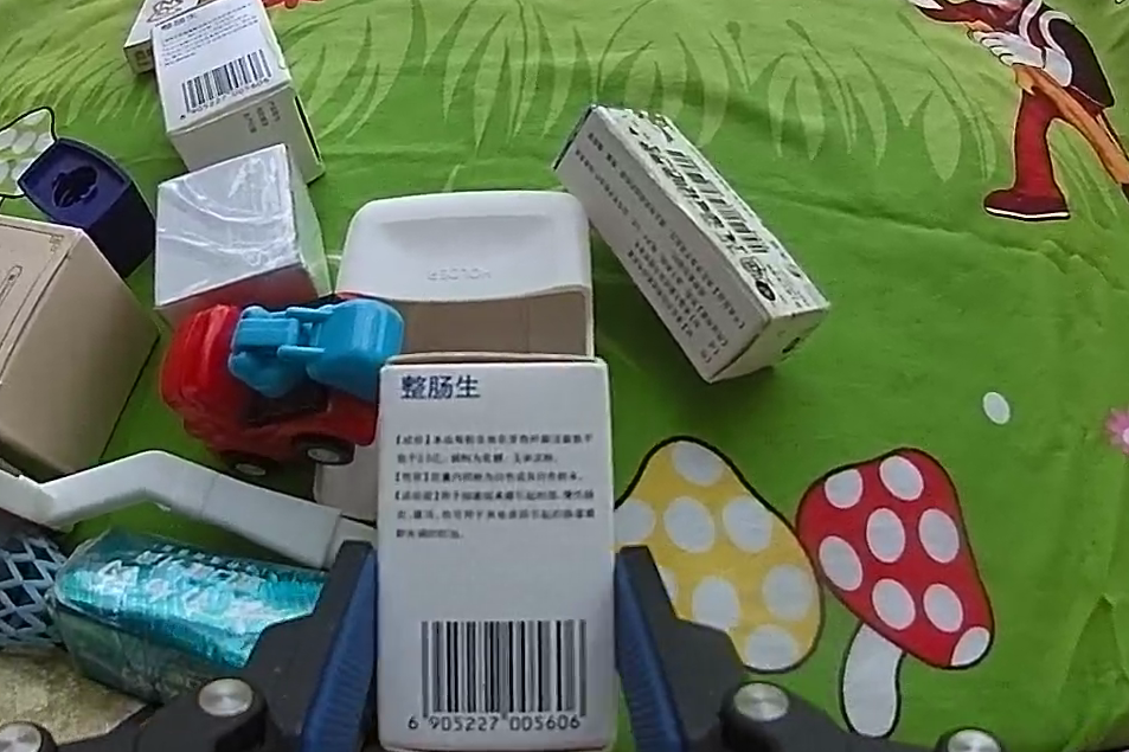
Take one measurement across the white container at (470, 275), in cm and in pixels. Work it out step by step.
Actual size ≈ 6.1 cm
Opposite edges: (336, 274), (590, 273)
Apparent size = √((590 − 336)² + (274 − 273)²) = 254 px
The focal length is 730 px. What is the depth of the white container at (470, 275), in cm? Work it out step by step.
Depth = focal length × actual size ÷ apparent size = 730 × 6.1 ÷ 254 = 17.5 cm
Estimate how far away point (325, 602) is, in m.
0.099
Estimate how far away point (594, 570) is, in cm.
11.4
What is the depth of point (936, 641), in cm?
14.5
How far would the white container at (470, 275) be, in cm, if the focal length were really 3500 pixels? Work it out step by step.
Depth = focal length × actual size ÷ apparent size = 3500 × 6.1 ÷ 254 = 84.1 cm
